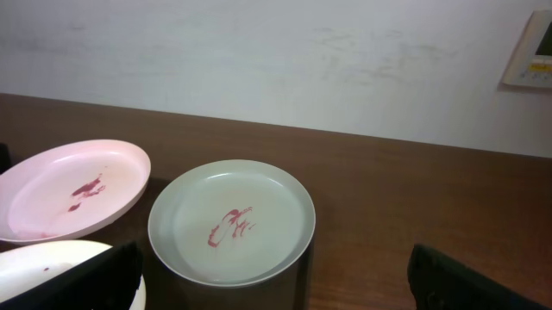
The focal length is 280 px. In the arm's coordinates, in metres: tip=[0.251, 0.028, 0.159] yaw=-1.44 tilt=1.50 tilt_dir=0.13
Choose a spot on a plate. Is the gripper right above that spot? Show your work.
Plate: at (233, 218)
Going straight down, the gripper lands: below the image
Gap right in the image ≈ -0.041 m
Gap up in the image ≈ 0.195 m
Image right, in the arm's axes = (cos(yaw), sin(yaw)) = (cos(-1.44), sin(-1.44)) = (0.130, -0.991)
Image up, in the arm's axes = (-sin(yaw), cos(yaw)) = (0.991, 0.130)
Move = gap right × image right + gap up × image up = -0.041 × (0.130, -0.991) + 0.195 × (0.991, 0.130) = (0.188, 0.066) m
Target = tip + move = (0.251, 0.028) + (0.188, 0.066) = (0.439, 0.094) m
Length of the move = √(0.188² + 0.066²) = 0.199 m
Lined up (within 0.02 m)? 0.199 ≥ 0.02, so no
